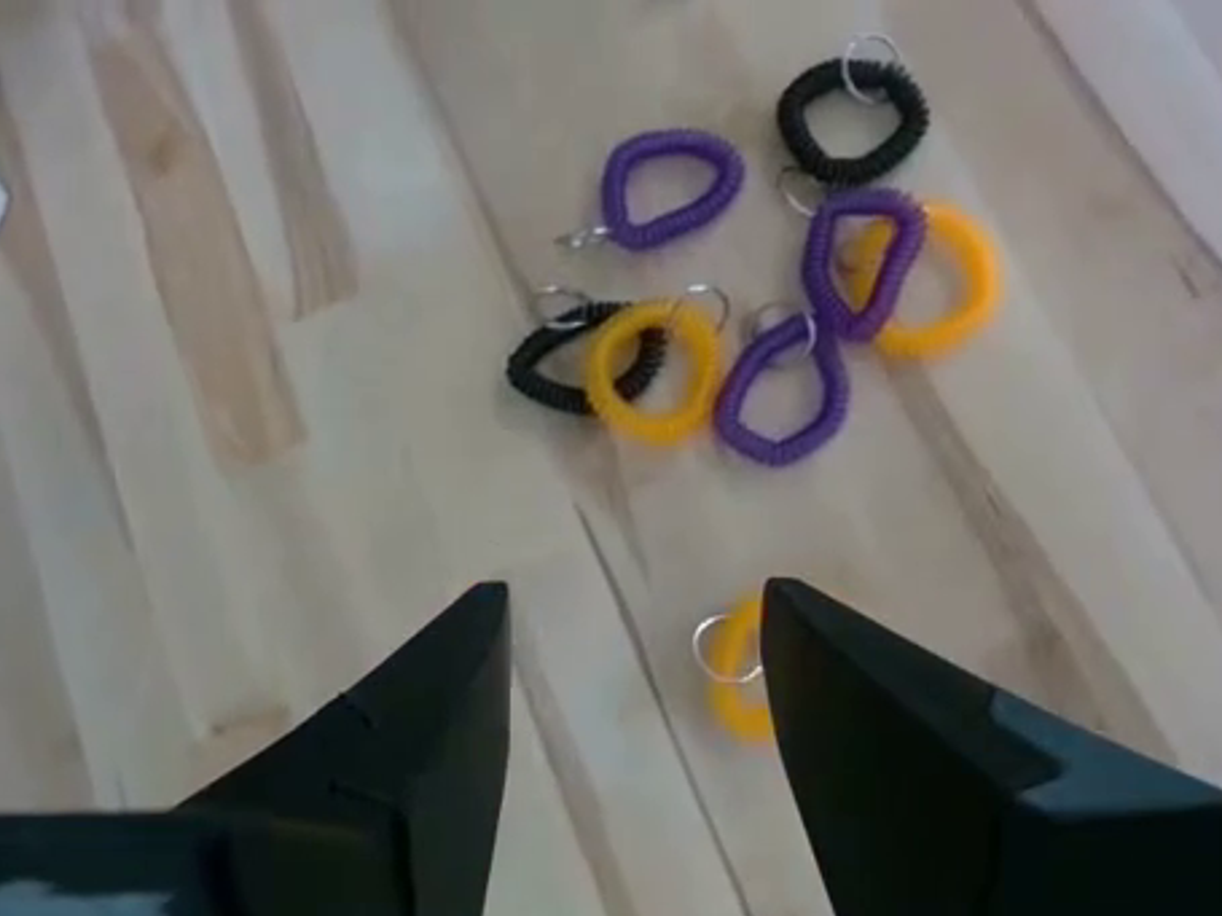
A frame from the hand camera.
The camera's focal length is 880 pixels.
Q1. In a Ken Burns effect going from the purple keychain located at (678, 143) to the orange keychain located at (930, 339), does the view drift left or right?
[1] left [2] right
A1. 2

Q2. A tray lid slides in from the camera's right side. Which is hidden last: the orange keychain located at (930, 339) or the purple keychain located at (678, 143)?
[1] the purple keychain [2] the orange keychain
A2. 1

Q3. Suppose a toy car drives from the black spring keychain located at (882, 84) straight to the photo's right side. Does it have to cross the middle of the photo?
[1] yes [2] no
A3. 2

